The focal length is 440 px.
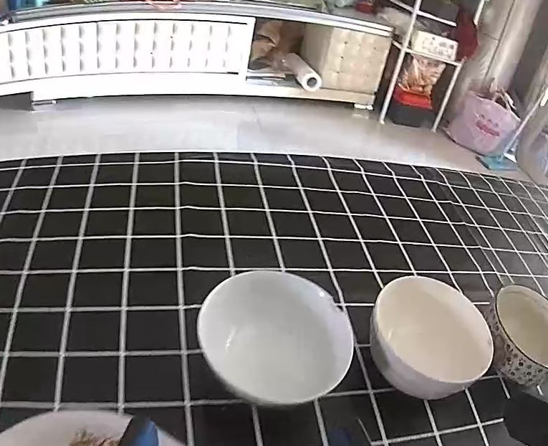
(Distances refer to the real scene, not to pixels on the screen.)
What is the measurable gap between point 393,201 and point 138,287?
1.152 ft

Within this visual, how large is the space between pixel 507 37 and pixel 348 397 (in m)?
1.98

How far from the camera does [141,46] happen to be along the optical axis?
148.8 centimetres

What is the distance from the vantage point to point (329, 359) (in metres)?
0.31

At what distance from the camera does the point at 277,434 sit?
297 millimetres

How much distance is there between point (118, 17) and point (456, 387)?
1.54 metres

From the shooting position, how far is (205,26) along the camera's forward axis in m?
1.51

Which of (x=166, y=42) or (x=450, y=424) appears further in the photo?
(x=166, y=42)

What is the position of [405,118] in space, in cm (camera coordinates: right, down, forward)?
(59.3, -48.9, 189.7)

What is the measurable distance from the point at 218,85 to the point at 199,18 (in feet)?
0.98

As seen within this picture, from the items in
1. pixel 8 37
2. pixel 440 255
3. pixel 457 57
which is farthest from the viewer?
pixel 457 57

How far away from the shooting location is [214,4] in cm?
145.1

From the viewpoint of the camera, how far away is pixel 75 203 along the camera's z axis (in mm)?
457

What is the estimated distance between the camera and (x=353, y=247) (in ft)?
1.58

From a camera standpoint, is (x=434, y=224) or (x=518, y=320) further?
(x=434, y=224)

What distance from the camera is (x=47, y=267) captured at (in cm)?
37.9

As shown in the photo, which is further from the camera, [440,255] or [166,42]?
[166,42]

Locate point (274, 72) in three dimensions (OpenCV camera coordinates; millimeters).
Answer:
(10, -639, 1783)

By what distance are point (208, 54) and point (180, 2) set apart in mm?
240

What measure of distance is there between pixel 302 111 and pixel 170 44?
60.2 centimetres

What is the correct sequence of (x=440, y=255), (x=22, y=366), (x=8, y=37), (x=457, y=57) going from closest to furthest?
(x=22, y=366), (x=440, y=255), (x=8, y=37), (x=457, y=57)

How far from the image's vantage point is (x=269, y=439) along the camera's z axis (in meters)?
0.29

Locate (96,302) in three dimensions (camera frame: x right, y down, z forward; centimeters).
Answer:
(-15.7, 6.6, 36.0)
